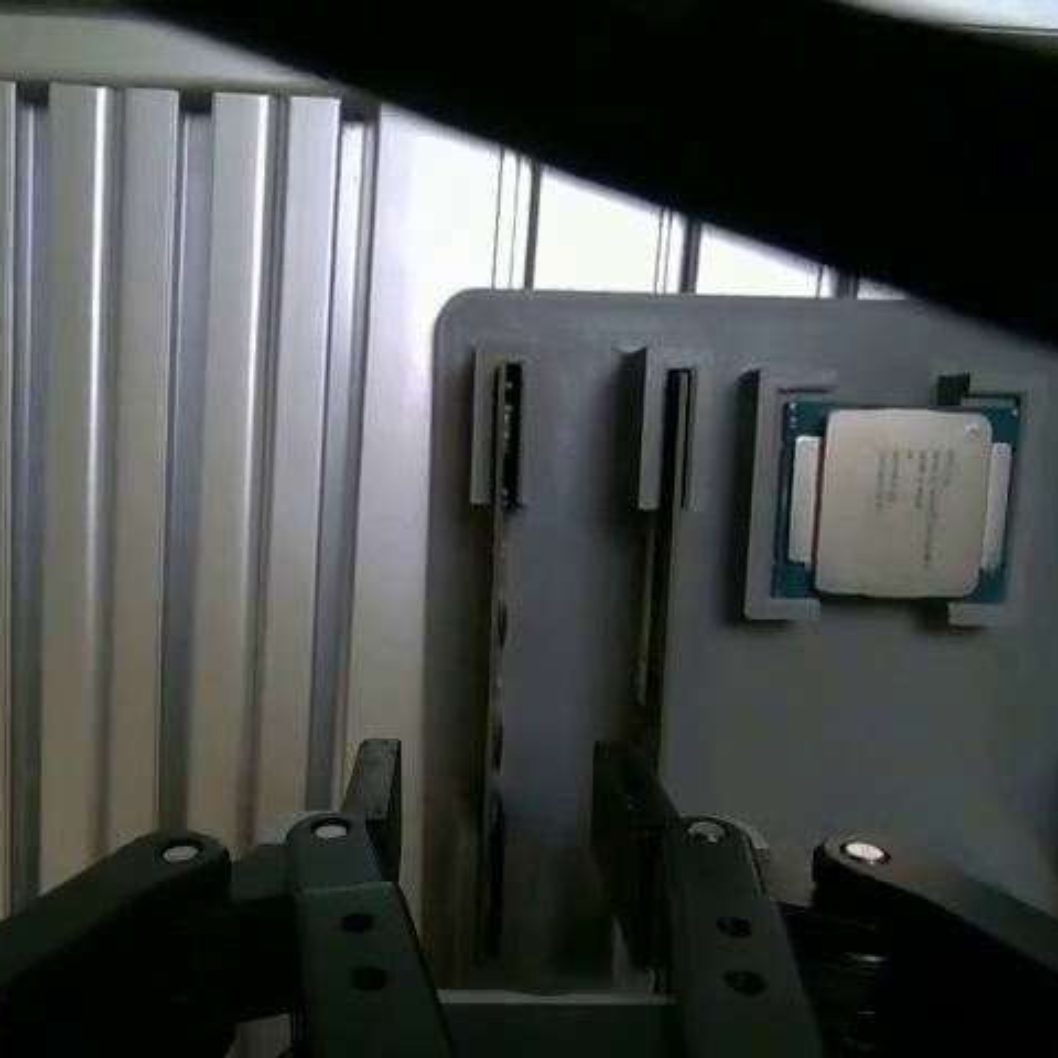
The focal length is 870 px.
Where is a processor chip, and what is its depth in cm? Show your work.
Location: (907, 472)
Opposite edges: (900, 595), (908, 410)
Size in the image = √((908 − 900)² + (595 − 410)²) = 185 px
Real size ≈ 4.2 cm
Depth = focal length × real size / size in the image = 870 × 4.2 / 185 = 19.8 cm
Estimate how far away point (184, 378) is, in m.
0.22
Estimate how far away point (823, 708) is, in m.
0.21
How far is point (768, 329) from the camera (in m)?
0.21
